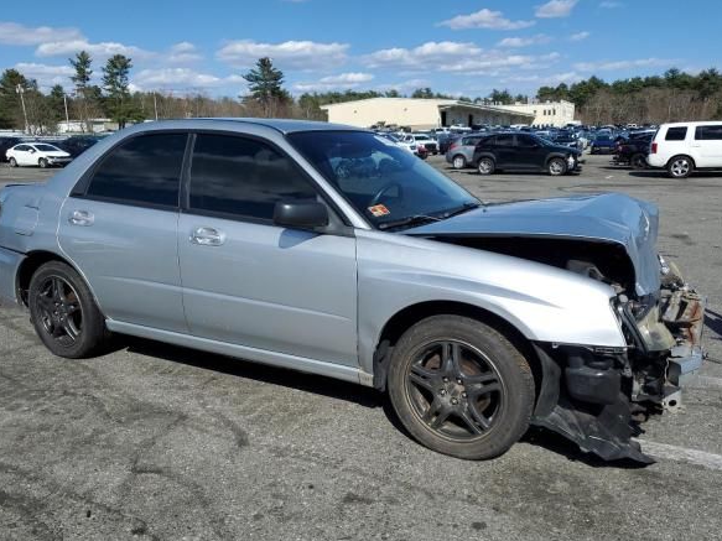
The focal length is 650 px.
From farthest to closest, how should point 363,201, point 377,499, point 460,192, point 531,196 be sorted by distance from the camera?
point 531,196 → point 460,192 → point 363,201 → point 377,499

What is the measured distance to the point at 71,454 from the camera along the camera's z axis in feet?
11.1

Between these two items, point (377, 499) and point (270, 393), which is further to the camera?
point (270, 393)

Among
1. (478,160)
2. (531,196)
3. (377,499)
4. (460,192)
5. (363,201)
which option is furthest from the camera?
(478,160)

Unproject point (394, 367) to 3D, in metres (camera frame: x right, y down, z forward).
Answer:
(0.18, 0.51, 3.42)

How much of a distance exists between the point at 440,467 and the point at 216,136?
237 cm

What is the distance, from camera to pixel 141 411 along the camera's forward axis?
12.8 feet

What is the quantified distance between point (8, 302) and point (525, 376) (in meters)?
3.95

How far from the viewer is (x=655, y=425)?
372 centimetres

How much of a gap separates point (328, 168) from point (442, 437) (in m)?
1.61

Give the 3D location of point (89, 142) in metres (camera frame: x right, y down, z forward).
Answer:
(-15.81, -7.44, 37.78)

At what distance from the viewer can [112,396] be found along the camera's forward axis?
13.5 feet

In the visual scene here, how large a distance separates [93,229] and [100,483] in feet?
6.10

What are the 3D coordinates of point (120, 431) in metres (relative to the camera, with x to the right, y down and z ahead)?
(-1.35, 0.91, 3.64)

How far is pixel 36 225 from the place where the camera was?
4595mm

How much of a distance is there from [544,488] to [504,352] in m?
0.66

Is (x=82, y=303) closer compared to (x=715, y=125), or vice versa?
(x=82, y=303)

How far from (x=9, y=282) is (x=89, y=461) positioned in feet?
7.18

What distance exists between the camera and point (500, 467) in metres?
3.25

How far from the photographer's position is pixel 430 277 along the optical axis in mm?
3222

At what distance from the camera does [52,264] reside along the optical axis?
4.61m

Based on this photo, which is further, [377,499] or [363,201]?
[363,201]

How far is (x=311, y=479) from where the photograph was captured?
3.14m
